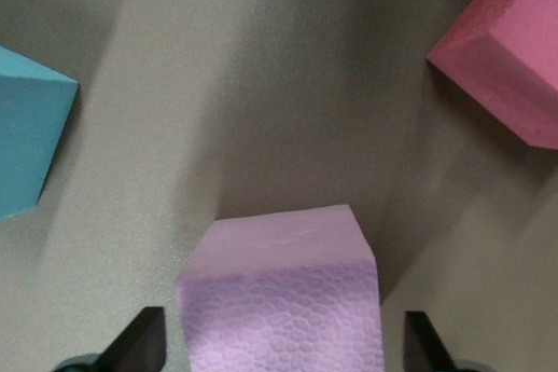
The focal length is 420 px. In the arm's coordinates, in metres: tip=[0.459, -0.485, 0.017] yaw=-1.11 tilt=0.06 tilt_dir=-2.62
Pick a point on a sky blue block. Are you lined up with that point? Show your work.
Sky blue block: pixel (17, 100)
Where the gripper would land: (285, 333)
Gap right in the image ≈ -0.087 m
Gap up in the image ≈ 0.091 m
Image right, in the arm's axes = (cos(yaw), sin(yaw)) = (cos(-1.11), sin(-1.11)) = (0.445, -0.896)
Image up, in the arm's axes = (-sin(yaw), cos(yaw)) = (0.896, 0.445)
Move = gap right × image right + gap up × image up = -0.087 × (0.445, -0.896) + 0.091 × (0.896, 0.445) = (0.043, 0.118) m
New position = tip + move = (0.459, -0.485) + (0.043, 0.118) = (0.502, -0.367) m
Length of the move = √(0.043² + 0.118²) = 0.126 m
Lined up (within 0.02 m)? 0.126 ≥ 0.02, so no
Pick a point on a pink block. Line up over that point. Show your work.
Pink block: pixel (278, 294)
Where the gripper would land: (285, 333)
Gap right in the image ≈ 0.001 m
Gap up in the image ≈ 0.033 m
Image right, in the arm's axes = (cos(yaw), sin(yaw)) = (cos(-1.11), sin(-1.11)) = (0.445, -0.896)
Image up, in the arm's axes = (-sin(yaw), cos(yaw)) = (0.896, 0.445)
Move = gap right × image right + gap up × image up = 0.001 × (0.445, -0.896) + 0.033 × (0.896, 0.445) = (0.030, 0.014) m
New position = tip + move = (0.459, -0.485) + (0.030, 0.014) = (0.489, -0.471) m
Length of the move = √(0.030² + 0.014²) = 0.033 m
Lined up before moving (within 0.02 m)? 0.033 ≥ 0.02, so no
